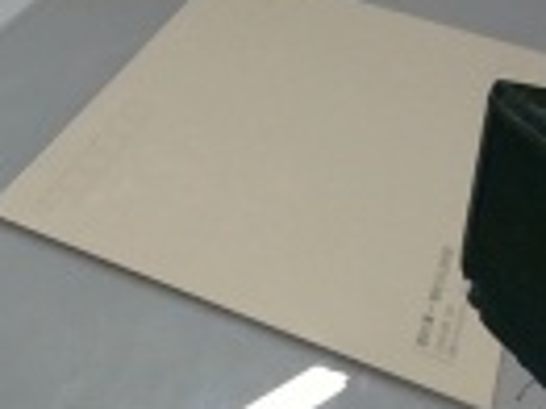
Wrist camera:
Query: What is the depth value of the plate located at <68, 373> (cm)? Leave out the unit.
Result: 19.7
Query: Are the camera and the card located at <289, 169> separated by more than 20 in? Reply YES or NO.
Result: NO
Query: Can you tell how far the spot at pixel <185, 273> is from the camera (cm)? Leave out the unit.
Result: 22.9
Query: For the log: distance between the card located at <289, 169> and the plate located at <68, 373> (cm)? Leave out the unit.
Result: 10.2
